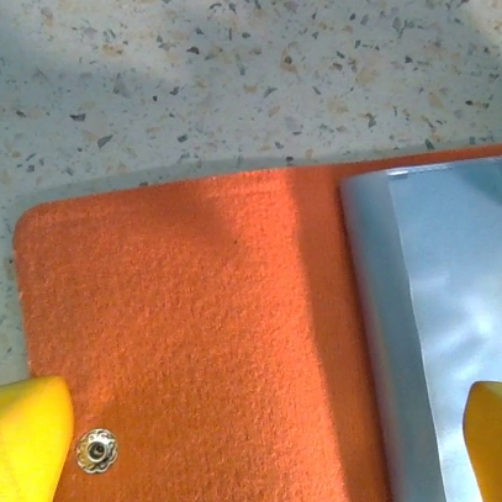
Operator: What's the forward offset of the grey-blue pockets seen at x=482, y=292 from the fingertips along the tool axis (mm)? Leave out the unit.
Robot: 32
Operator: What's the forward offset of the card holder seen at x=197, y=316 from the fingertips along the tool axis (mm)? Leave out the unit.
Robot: 16
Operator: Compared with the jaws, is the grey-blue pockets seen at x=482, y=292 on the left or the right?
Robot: right
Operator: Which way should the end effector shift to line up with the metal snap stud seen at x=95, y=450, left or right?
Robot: left
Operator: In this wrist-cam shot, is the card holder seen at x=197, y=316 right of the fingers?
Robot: No.
